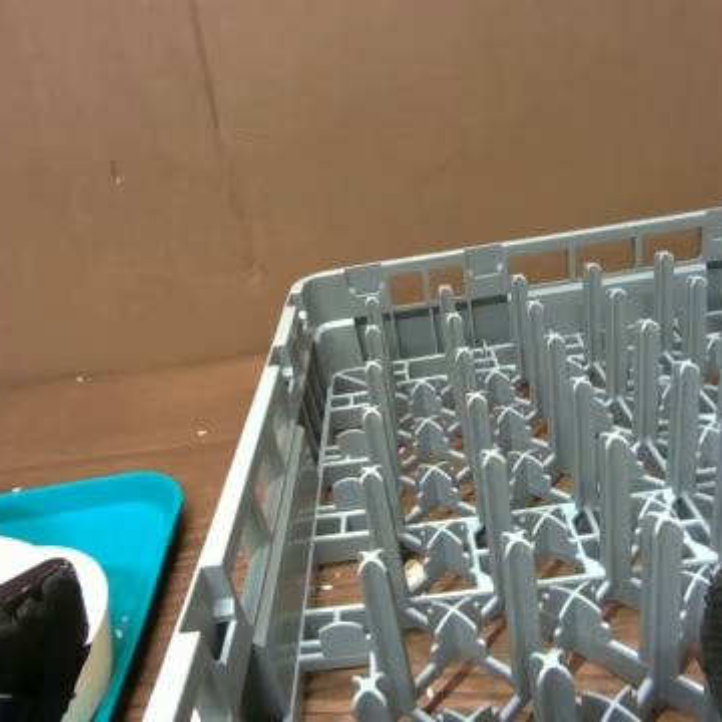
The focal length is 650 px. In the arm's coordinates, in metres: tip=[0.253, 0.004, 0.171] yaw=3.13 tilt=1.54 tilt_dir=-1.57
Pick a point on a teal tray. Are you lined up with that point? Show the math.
Teal tray: at (109, 518)
Where the gripper would land, going straight down: below the image
Error right in the image: about -0.226 m
Error up in the image: about 0.273 m
Image right, in the arm's axes = (cos(yaw), sin(yaw)) = (cos(3.13), sin(3.13)) = (-1.000, 0.012)
Image up, in the arm's axes = (-sin(yaw), cos(yaw)) = (-0.012, -1.000)
Move = error right * image right + error up * image up = -0.226 * (-1.000, 0.012) + 0.273 * (-0.012, -1.000) = (0.223, -0.276) m
New position = tip + move = (0.253, 0.004) + (0.223, -0.276) = (0.476, -0.272) m
Distance to move = sqrt(0.223^2 + (-0.276)^2) = 0.355 m
Lined up (within 0.02 m)? 0.355 >= 0.02, so no
